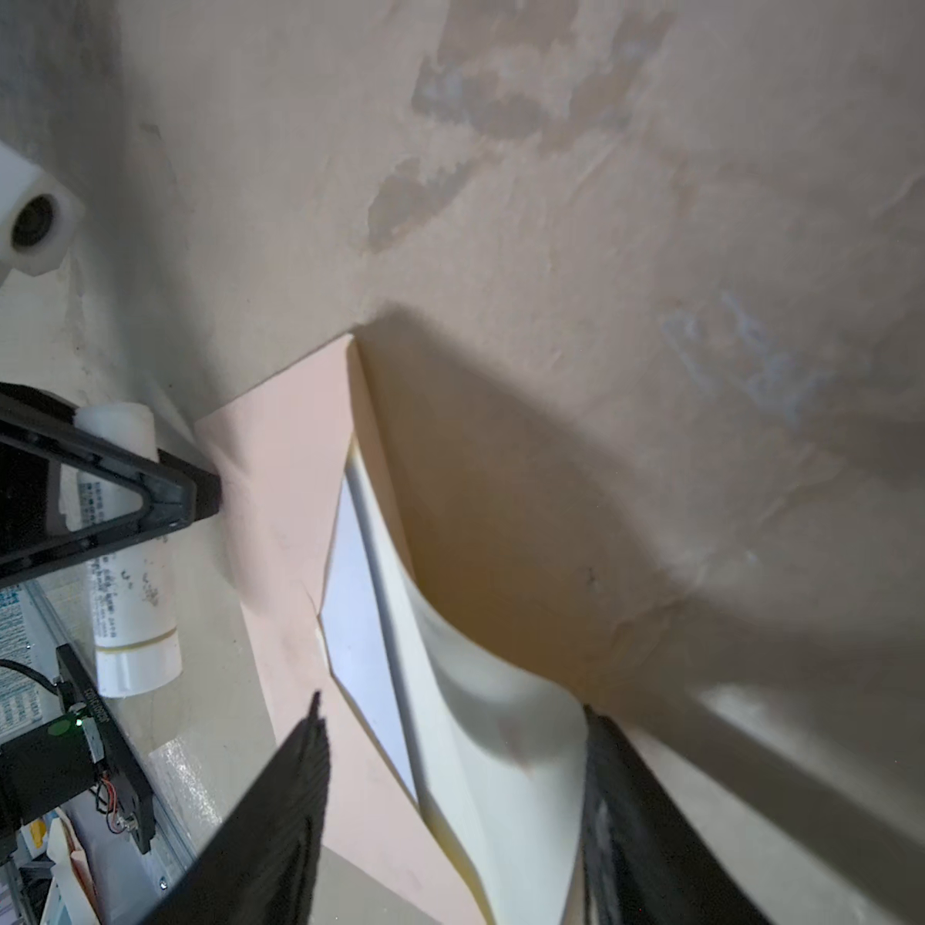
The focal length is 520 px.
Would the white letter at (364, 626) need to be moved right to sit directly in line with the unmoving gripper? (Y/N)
Y.

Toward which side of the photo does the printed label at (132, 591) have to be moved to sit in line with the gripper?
Right.

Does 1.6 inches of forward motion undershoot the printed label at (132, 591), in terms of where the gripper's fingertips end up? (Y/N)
Y.

